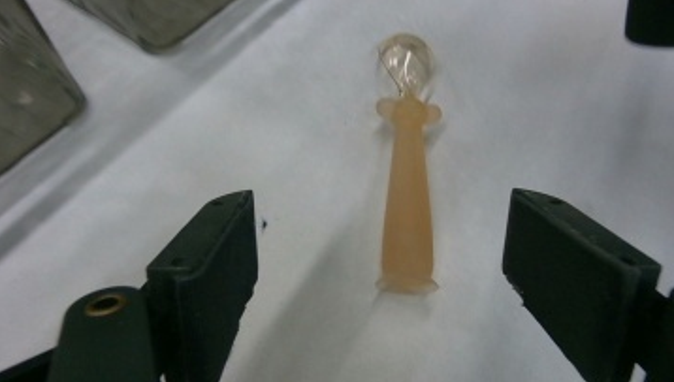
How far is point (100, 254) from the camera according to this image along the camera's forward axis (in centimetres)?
14.2

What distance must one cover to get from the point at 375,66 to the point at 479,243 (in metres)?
0.097

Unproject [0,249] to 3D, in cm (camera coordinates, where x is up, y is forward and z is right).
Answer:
(-2.0, 14.0, -11.3)

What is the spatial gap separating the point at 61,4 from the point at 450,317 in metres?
0.222

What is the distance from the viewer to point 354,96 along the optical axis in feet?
0.613

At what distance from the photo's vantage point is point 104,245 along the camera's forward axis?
5.67 inches

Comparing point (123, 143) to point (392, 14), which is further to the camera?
point (392, 14)

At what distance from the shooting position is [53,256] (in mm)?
140

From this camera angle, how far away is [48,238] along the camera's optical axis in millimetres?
143

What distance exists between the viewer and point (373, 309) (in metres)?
0.143

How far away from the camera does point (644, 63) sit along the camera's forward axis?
0.722 feet

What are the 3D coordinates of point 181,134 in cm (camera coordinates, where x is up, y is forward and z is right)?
(2.3, 16.8, -6.3)

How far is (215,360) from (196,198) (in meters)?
0.093

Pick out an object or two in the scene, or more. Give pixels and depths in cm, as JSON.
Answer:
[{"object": "spoon", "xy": [407, 217], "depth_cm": 14.5}]

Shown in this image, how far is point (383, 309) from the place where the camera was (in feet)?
0.470

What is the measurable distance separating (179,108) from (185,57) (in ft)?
0.096

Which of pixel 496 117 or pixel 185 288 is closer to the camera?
pixel 185 288

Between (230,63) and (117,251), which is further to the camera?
(230,63)
